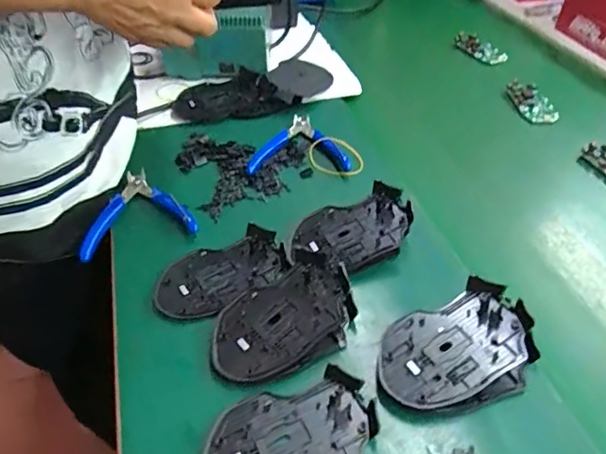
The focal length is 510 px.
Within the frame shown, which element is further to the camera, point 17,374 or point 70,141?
point 17,374

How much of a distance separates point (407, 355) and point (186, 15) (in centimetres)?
30.9

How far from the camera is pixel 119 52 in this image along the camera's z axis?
53.5 cm

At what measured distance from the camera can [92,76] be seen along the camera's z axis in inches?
19.03

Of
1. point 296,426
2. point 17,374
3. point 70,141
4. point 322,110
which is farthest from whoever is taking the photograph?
point 17,374

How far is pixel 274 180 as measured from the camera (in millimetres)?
540

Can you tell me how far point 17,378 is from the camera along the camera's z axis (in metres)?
1.228

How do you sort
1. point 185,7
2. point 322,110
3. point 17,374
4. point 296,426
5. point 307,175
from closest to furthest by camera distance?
point 296,426, point 185,7, point 307,175, point 322,110, point 17,374

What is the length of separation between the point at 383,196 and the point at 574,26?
0.592 m

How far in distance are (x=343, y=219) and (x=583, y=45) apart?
0.602m

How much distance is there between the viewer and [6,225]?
1.555ft

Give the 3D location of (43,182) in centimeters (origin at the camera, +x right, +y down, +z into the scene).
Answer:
(-23.8, -4.1, 46.6)

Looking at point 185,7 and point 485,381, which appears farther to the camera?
point 185,7

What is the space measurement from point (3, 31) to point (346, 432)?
0.381 m

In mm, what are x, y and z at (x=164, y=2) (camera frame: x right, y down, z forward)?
(-102, -166, 374)

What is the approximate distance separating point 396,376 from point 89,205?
361 mm

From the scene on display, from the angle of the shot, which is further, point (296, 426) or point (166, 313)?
point (166, 313)

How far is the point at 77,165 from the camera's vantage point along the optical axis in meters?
0.490

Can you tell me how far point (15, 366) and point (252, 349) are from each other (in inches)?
43.32

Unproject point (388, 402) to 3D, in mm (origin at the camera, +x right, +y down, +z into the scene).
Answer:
(60, 123, 356)

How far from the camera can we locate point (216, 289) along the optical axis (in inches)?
17.03

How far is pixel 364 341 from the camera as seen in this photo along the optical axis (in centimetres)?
39.1

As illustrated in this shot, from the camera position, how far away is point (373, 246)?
1.445 feet
